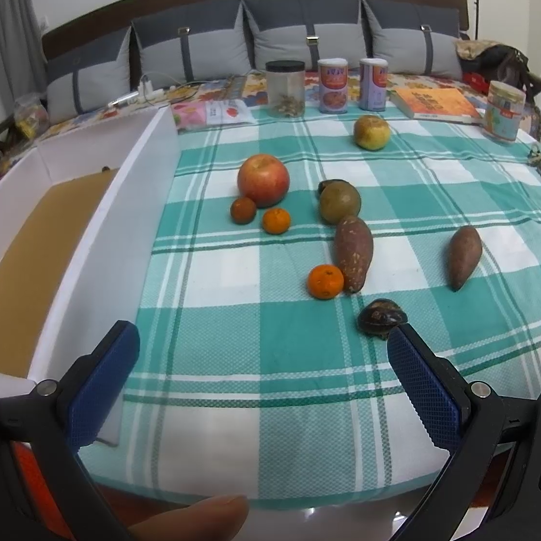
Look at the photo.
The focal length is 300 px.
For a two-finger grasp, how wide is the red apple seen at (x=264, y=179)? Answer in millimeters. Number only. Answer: 64
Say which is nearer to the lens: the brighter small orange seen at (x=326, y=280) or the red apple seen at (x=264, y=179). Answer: brighter small orange
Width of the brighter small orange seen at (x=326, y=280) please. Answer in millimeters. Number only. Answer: 33
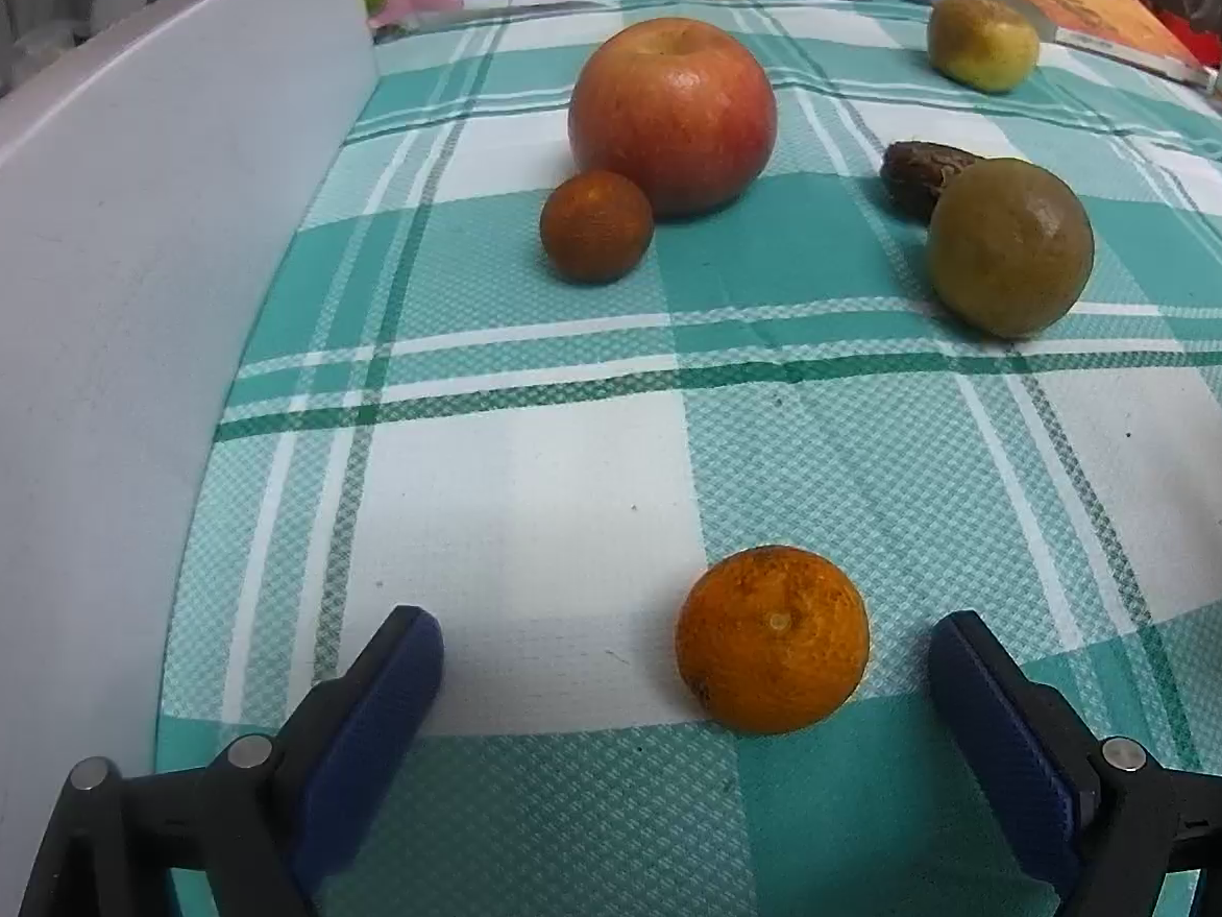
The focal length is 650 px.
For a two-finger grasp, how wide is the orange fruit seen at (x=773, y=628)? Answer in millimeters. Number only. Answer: 31
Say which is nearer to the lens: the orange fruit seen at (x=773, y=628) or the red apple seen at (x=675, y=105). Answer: orange fruit
